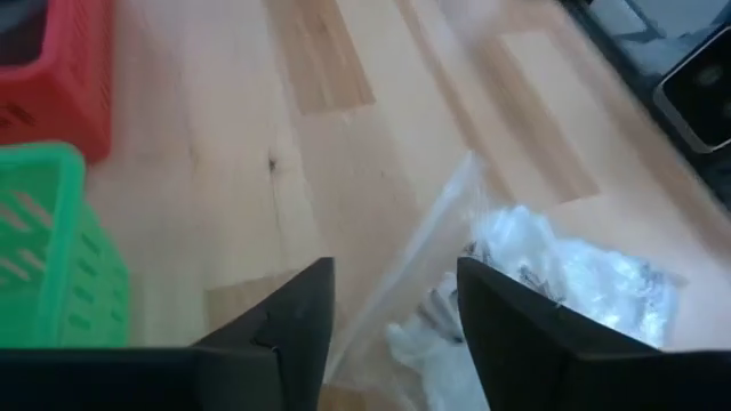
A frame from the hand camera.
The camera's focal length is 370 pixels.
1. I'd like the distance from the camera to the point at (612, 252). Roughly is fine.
0.13m
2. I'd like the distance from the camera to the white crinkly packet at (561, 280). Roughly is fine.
0.12m
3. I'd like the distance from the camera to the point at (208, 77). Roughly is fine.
0.18m
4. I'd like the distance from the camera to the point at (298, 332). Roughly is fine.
0.07m
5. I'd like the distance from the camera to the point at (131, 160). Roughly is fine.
0.16m
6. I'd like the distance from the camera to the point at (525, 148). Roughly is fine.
0.18m
